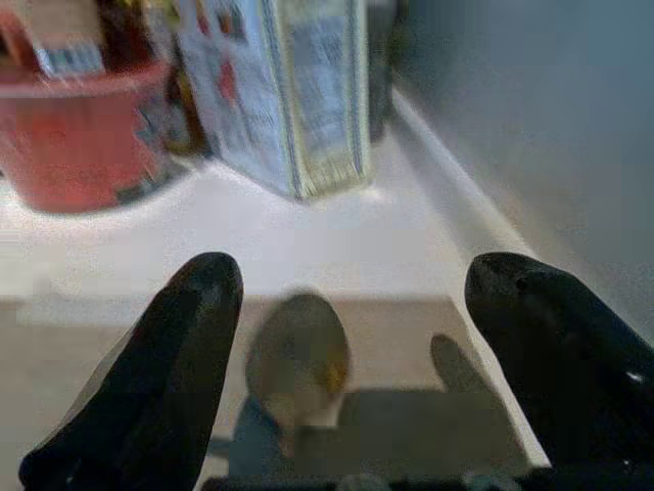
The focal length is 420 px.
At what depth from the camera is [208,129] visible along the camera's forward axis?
13.49 inches

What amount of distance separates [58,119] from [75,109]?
0.011 metres

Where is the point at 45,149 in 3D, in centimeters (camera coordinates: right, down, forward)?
(-16.8, -5.5, 24.6)

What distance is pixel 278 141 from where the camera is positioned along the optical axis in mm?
273

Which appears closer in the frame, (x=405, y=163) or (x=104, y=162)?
(x=104, y=162)

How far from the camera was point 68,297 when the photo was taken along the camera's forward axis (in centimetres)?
20.2

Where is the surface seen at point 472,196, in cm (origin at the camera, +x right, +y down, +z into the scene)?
(8.6, -2.6, 24.1)

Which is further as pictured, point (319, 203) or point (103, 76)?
point (319, 203)

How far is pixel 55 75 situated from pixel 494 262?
0.829 feet

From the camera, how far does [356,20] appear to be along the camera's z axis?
0.832ft

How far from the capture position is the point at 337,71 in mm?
266

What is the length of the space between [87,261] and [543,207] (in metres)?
0.235

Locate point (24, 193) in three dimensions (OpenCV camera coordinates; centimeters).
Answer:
(-20.0, -3.1, 27.1)

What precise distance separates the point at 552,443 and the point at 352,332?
0.368 feet

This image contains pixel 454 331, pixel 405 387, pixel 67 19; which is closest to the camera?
pixel 405 387

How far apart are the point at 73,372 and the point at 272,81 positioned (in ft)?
0.603

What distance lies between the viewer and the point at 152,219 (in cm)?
27.2

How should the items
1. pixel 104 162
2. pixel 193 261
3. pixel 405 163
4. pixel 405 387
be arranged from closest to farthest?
pixel 193 261 < pixel 405 387 < pixel 104 162 < pixel 405 163

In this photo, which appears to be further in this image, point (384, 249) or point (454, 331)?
point (384, 249)

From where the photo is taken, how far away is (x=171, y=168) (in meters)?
0.330

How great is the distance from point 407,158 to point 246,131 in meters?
0.138

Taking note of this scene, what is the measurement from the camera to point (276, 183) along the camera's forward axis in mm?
302

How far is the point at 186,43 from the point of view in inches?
11.87
